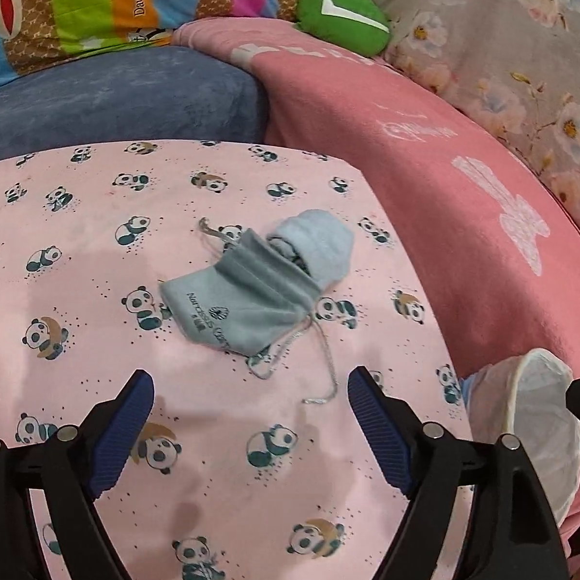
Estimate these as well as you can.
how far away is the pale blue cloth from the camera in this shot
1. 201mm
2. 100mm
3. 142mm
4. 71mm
1
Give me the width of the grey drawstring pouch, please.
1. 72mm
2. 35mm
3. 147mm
1
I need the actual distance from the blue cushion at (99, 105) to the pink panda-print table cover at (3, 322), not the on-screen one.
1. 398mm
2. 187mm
1
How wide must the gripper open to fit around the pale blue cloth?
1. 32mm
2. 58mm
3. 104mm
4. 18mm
2
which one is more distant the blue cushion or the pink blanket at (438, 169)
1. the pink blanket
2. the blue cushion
2
